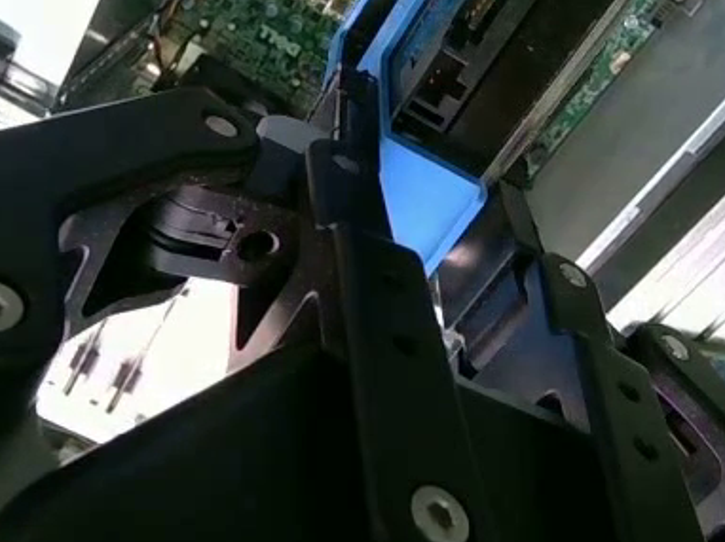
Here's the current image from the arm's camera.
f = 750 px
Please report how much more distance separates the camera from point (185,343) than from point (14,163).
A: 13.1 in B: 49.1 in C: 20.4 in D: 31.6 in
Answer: C
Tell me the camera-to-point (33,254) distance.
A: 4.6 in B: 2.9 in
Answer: B
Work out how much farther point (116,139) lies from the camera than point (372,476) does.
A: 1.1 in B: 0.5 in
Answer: A
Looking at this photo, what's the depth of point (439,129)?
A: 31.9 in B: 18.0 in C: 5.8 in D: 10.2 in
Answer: C
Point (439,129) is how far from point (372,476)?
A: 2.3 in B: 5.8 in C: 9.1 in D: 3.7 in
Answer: D
